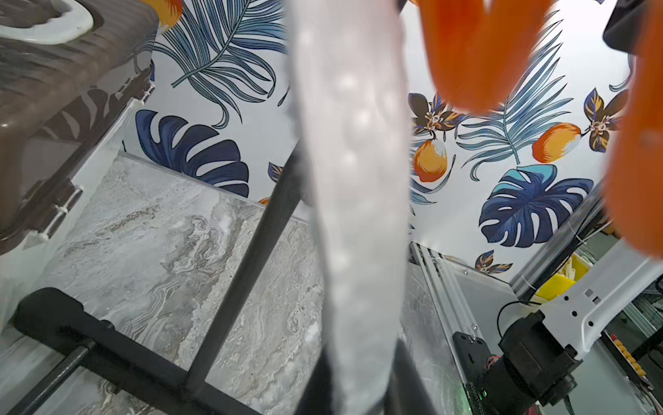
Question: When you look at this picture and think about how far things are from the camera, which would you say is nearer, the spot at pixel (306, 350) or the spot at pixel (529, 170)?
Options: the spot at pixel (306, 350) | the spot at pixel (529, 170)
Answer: the spot at pixel (306, 350)

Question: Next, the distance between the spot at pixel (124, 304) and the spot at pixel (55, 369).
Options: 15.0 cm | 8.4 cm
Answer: 8.4 cm

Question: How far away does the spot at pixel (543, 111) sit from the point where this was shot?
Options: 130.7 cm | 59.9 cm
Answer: 59.9 cm

